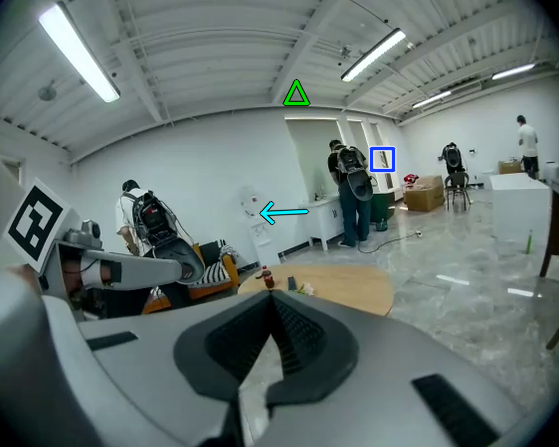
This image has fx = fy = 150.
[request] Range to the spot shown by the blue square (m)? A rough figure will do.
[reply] Close to 3.8 m.
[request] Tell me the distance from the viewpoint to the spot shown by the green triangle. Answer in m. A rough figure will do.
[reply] Its depth is about 2.3 m.
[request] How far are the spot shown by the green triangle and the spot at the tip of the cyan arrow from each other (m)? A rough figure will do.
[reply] About 2.4 m, straight-line.
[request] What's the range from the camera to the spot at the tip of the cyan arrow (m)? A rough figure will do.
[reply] It's about 2.3 m away.
